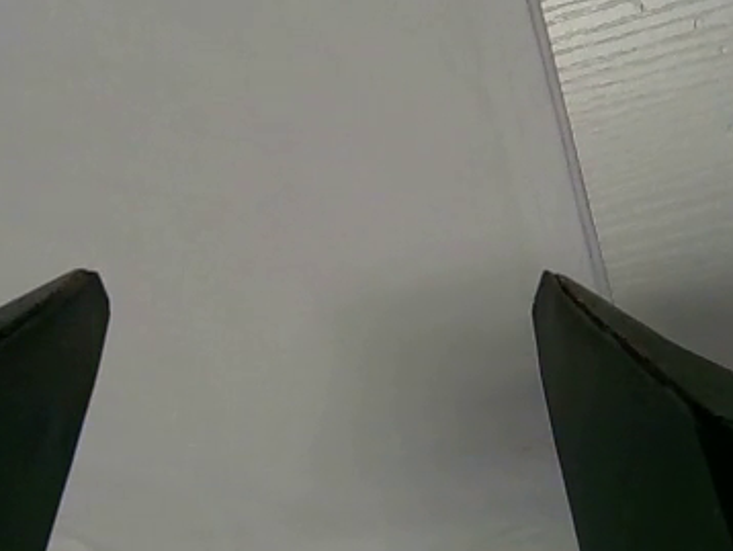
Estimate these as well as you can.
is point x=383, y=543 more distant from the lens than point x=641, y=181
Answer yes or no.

Yes.

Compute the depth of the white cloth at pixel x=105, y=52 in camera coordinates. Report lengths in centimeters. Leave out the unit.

29.0

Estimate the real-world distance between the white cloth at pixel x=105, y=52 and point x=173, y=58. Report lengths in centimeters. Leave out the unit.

3.0

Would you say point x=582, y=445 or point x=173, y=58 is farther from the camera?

point x=173, y=58

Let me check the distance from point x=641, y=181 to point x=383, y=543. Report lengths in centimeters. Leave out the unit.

14.9

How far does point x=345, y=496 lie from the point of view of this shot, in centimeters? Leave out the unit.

28.6

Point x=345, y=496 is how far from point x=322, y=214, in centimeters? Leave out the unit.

9.9

